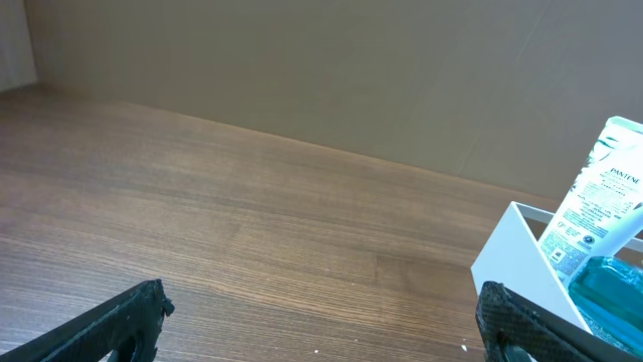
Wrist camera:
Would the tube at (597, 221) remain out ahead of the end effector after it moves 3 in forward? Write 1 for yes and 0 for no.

1

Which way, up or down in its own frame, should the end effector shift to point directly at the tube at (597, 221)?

down

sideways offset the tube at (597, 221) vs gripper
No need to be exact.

10 in to the right

